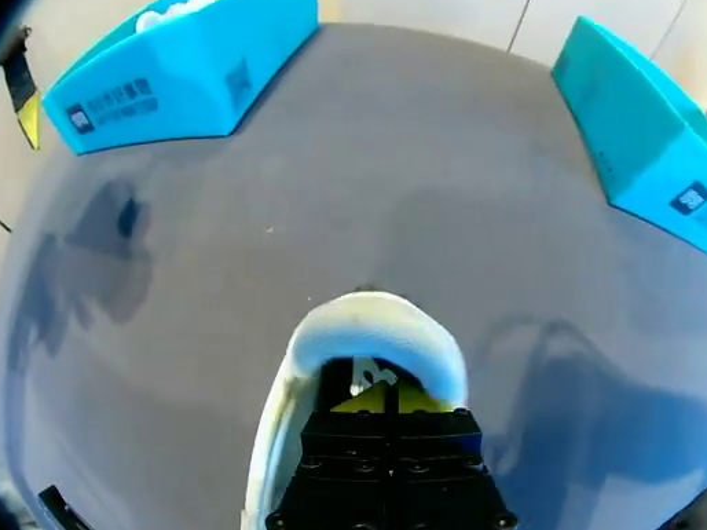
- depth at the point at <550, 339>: 17.0 cm
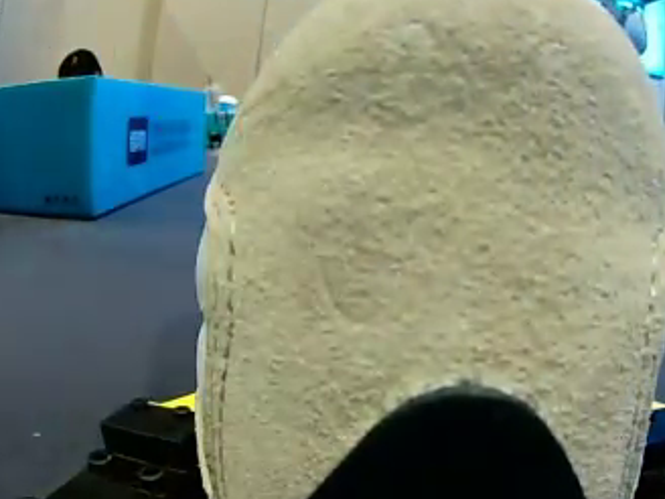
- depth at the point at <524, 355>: 4.6 cm
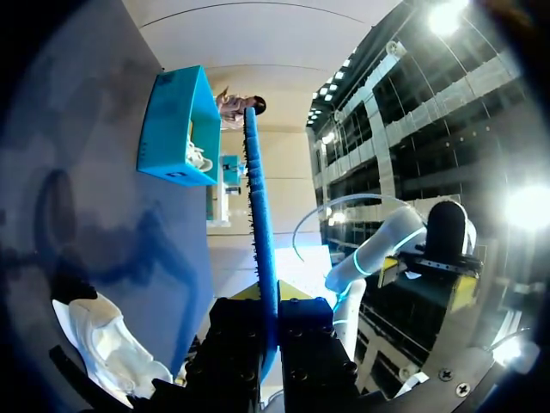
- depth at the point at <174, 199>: 57.2 cm
